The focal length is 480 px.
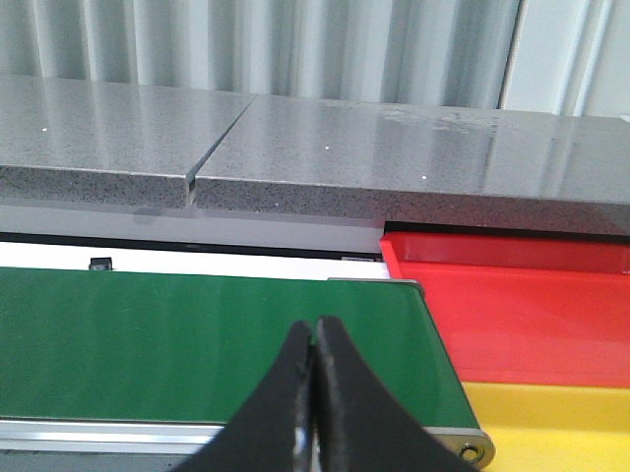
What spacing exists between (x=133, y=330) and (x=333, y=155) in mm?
390

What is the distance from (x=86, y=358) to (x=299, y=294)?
15.0 cm

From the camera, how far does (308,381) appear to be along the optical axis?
3.35 inches

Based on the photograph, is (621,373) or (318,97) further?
(318,97)

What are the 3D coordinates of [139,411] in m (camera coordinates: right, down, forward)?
(-0.090, 0.098, 0.256)

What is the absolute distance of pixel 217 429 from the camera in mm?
252

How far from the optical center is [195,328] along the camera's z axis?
323 mm

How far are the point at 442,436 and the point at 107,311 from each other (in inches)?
9.03

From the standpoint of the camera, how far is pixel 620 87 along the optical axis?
1041mm

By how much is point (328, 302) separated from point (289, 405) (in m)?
0.287

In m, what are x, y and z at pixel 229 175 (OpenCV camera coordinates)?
(-0.091, -0.054, 0.537)

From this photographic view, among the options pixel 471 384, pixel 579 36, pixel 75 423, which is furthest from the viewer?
pixel 579 36

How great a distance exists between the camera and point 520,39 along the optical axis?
1007 mm

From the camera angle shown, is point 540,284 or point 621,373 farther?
point 540,284

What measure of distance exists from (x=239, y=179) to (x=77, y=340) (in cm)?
26.3

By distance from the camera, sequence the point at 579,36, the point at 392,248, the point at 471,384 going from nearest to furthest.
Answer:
the point at 471,384, the point at 392,248, the point at 579,36

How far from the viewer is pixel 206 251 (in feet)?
1.890

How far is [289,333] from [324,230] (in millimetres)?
461

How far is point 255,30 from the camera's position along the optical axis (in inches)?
41.20

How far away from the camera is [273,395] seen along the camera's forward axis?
80mm

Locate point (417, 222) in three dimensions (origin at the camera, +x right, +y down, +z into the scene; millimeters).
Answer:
(123, -2, 561)

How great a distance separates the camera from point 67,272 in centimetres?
37.8

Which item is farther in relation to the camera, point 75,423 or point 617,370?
point 617,370
